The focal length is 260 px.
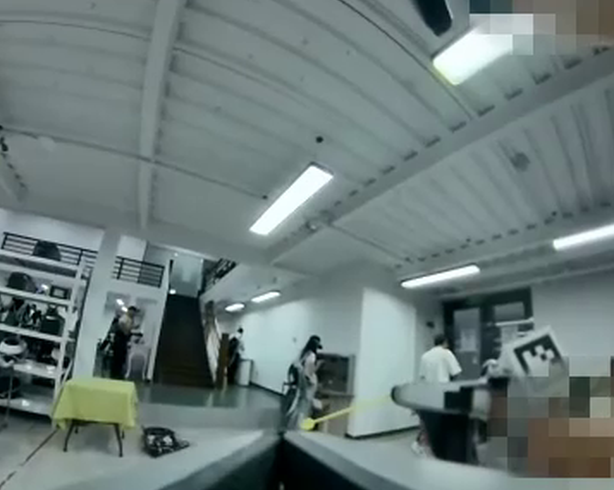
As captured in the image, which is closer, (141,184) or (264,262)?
(141,184)

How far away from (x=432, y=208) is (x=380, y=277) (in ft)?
5.947

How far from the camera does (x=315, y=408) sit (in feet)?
10.774

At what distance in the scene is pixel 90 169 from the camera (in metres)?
2.391

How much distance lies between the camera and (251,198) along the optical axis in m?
3.067

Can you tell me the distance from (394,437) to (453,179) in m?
3.819

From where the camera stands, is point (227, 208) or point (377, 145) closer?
point (377, 145)

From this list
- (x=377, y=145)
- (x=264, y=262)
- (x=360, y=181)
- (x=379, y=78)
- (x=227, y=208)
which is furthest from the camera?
(x=264, y=262)

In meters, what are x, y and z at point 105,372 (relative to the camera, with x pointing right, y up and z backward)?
(-4.360, -2.591, -4.127)

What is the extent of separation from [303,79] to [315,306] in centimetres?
387.6

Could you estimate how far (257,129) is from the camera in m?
2.176

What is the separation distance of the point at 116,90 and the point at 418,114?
2306mm

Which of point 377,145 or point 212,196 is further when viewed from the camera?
point 212,196

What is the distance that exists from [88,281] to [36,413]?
6.123ft

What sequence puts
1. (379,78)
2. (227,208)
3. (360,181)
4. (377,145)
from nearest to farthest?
(379,78), (377,145), (360,181), (227,208)

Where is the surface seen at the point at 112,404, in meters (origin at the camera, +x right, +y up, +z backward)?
(-1.728, -1.361, -1.615)

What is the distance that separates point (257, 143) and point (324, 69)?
0.883m

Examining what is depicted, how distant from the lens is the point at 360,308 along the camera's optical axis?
404.5 centimetres

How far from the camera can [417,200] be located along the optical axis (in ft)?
9.518

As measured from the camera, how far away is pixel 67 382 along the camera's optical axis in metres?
1.513

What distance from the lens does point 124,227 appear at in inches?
126.82

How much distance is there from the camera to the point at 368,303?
4157mm

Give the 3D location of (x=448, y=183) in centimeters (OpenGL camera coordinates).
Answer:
(142.2, 66.3, -257.9)
